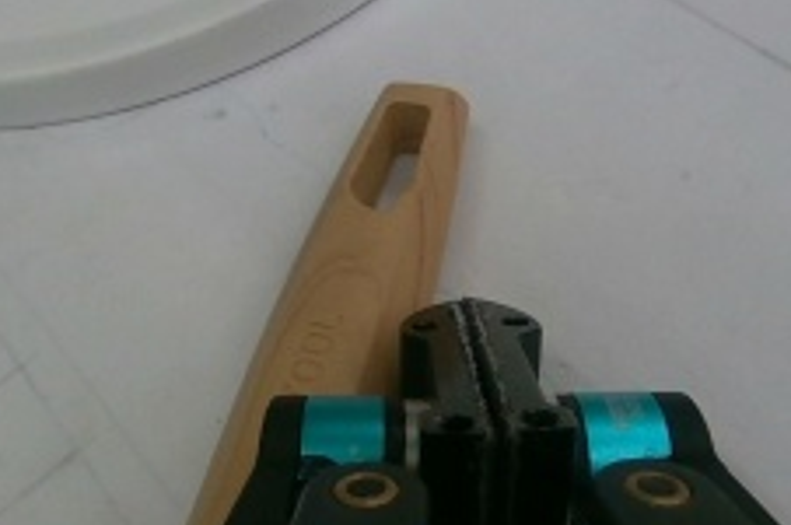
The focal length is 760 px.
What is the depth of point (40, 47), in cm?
13.6
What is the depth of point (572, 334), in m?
0.111
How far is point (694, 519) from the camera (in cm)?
6.2
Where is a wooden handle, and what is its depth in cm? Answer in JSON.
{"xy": [362, 281], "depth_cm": 9.4}
